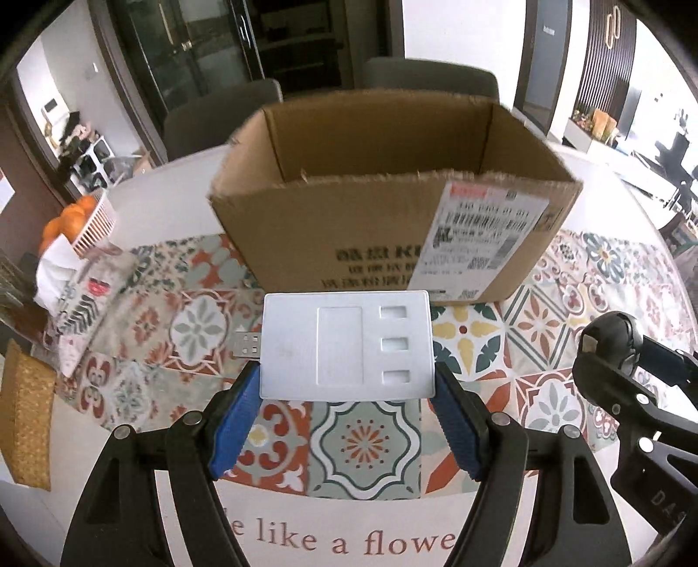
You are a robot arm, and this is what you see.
- With the flat white USB hub seen at <347, 345> as zero, what's the depth of point <144, 128>?
(A) 420 mm
(B) 630 mm
(C) 1422 mm
(D) 947 mm
- (D)
- How far into the scene is the open brown cardboard box seen at <392, 196>, counting from the camera?
(A) 133 mm
(B) 88 mm
- (A)
- What's the distance between the flat white USB hub seen at <347, 345> and the open brown cardboard box seen at <392, 196>?
(A) 79 mm
(B) 53 mm
- (A)
- Looking at this photo, is point <303, 389> or point <408, 505> farther from where the picture was taken?
(A) point <408, 505>
(B) point <303, 389>
- (A)
- In this image, which is closer: point <117, 267> or point <252, 514>?
(A) point <252, 514>
(B) point <117, 267>
- (A)
- What distance separates point <275, 470> from the camera?
(A) 189 mm
(B) 351 mm
- (A)
- Where along the depth axis is point <354, 234>, counting from the camera?
(A) 68 mm
(B) 158 mm
(C) 242 mm
(D) 104 mm
- (B)
- Checking: how far is point <354, 234> from point <117, 267>?
(A) 629 mm
(B) 219 mm
(C) 372 mm
(D) 130 mm
- (C)
